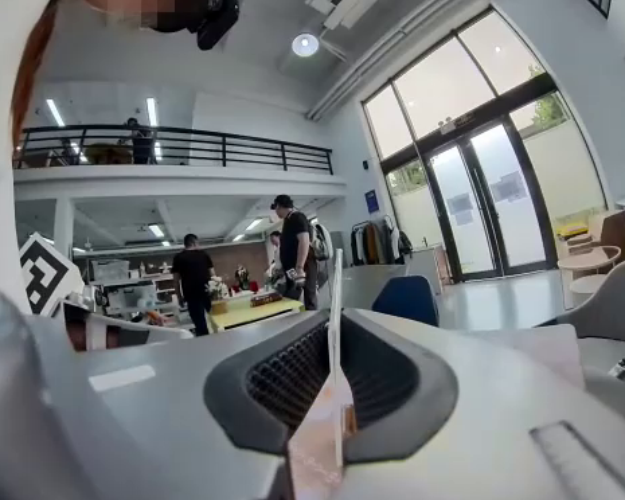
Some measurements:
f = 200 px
Between pixel <331, 223> and pixel <391, 149>, the greater distance from the camera belongs to pixel <331, 223>.
Between pixel <300, 171> and pixel <475, 66>, the greater distance from the camera belongs to pixel <300, 171>.
Between pixel <518, 264> and pixel <280, 66>, the greater distance from the camera belongs to pixel <280, 66>.
The distance from the camera to pixel <223, 210> comes out to 476 centimeters.
The straight-line distance between pixel <280, 66> and pixel <300, 171> is 288 centimeters.
Measured point to point, pixel <331, 223> and pixel <518, 264> are 416 centimeters apart.
